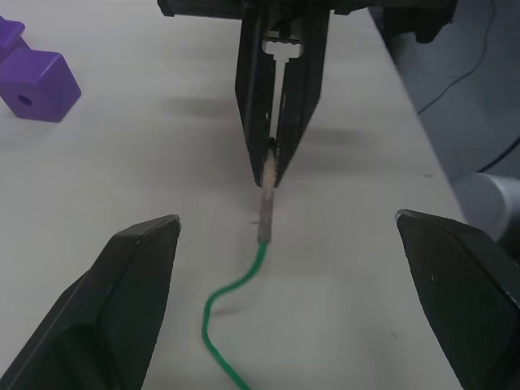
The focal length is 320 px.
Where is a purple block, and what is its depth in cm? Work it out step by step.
Position in the image: (38, 85)
Edge pixels: (36, 120), (43, 51)
Apparent span = sqrt((43 - 36)^2 + (120 - 51)^2) = 69 px
Real span: about 3.9 cm
Distance = focal length * real span / apparent span = 320 * 3.9 / 69 = 18.1 cm
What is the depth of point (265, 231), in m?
0.13
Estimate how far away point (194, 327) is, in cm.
11.5
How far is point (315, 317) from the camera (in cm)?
11.9
